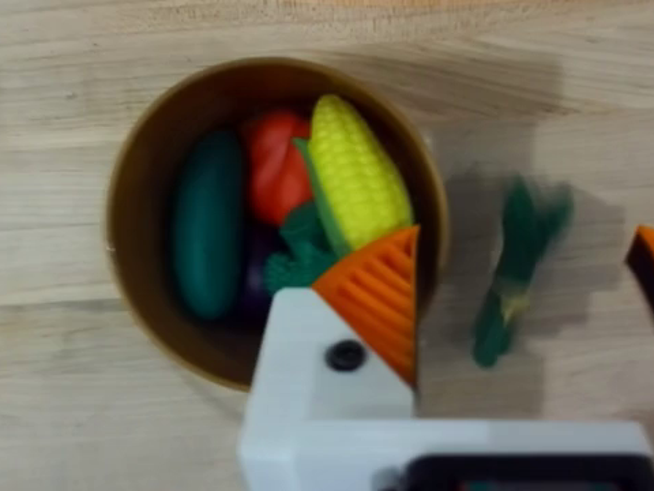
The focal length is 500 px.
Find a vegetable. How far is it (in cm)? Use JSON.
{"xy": [515, 273], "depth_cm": 27.4}
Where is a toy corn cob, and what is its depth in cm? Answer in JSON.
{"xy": [356, 171], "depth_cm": 19.2}
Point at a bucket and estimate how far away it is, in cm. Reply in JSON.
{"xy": [134, 218], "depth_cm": 20.4}
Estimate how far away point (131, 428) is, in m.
0.30
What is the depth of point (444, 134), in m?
0.28
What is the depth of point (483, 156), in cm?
28.4
